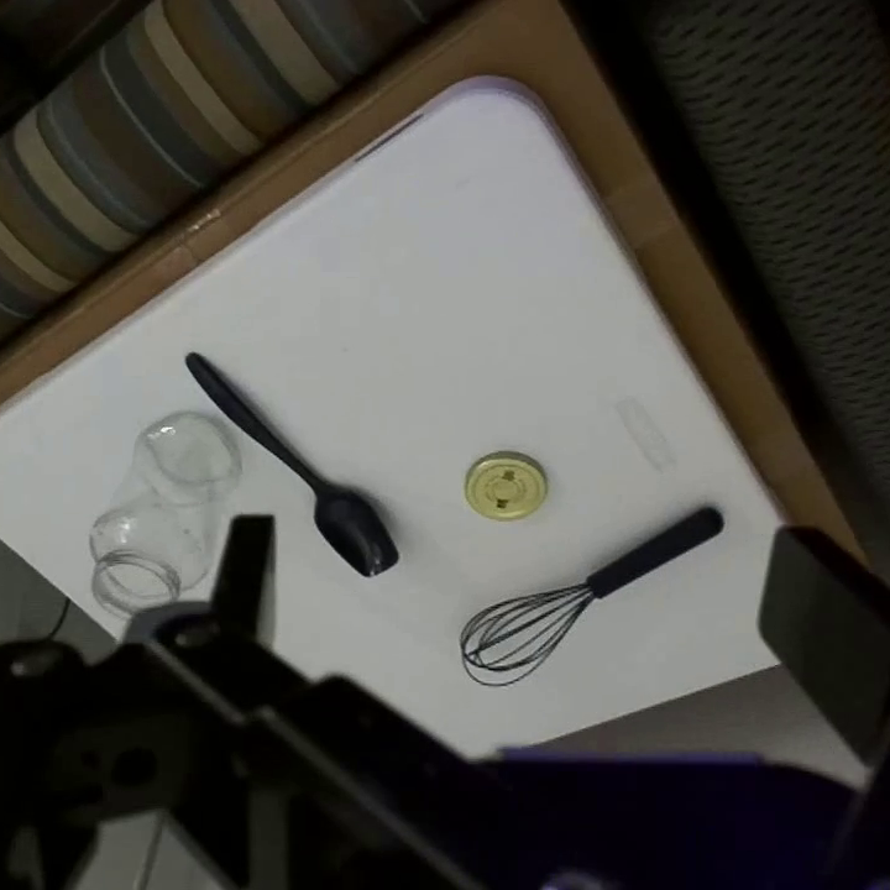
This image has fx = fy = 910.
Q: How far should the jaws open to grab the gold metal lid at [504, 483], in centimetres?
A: It measures about 6.6 centimetres.
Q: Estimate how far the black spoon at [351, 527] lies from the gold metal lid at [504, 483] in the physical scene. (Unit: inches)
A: Roughly 5.3 inches.
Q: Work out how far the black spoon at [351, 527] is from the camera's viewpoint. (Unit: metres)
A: Around 0.772 metres.
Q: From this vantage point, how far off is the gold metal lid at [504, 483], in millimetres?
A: I'd say 753 millimetres.
